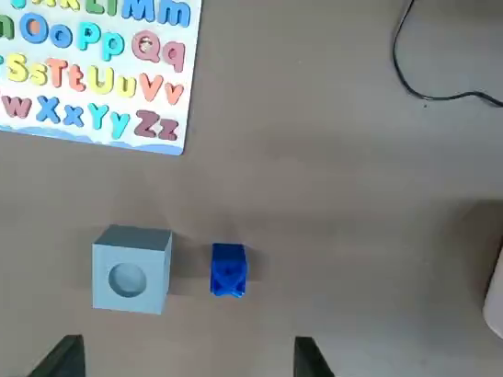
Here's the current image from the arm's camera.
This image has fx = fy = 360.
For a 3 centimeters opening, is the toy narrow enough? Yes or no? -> No
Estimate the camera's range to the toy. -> 45.5 centimeters, roughly.
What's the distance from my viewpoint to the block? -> 46.8 centimeters or so.
